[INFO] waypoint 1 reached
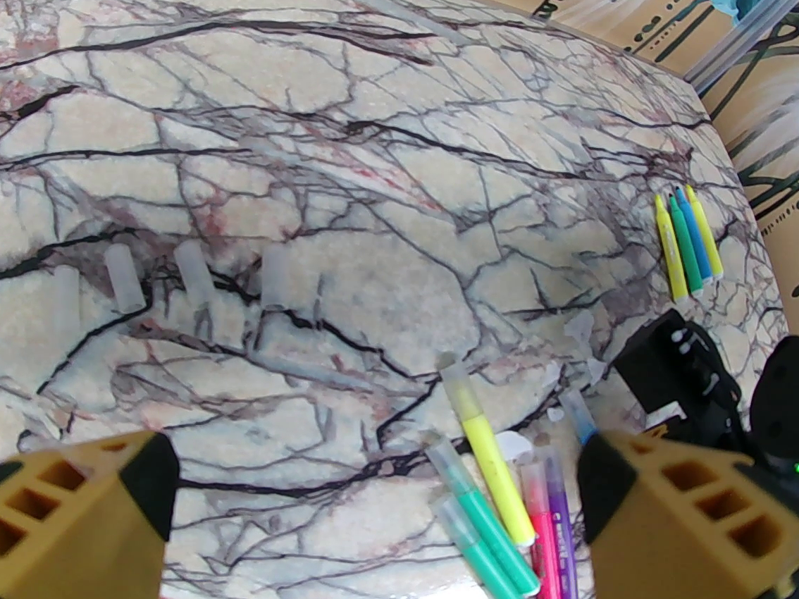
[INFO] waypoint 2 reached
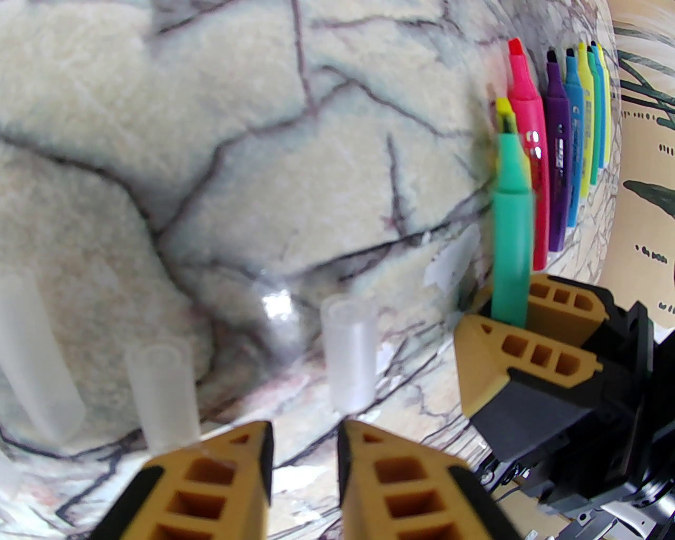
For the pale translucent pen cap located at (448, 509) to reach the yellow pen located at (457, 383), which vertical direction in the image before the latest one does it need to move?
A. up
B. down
A
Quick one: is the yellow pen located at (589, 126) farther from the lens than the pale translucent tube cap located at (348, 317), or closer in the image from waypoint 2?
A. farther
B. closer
A
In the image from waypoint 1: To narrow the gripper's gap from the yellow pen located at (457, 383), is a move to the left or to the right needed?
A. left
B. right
B
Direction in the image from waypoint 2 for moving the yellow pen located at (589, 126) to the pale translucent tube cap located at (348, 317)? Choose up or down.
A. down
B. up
A
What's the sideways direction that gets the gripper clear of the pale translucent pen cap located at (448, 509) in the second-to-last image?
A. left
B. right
A
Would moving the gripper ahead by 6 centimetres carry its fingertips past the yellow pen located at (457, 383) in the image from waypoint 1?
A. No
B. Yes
A
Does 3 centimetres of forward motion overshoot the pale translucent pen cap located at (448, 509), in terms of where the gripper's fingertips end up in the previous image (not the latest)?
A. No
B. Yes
A
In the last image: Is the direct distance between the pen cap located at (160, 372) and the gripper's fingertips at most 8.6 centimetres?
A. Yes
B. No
A
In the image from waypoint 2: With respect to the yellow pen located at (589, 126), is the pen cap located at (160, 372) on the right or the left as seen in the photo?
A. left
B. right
A
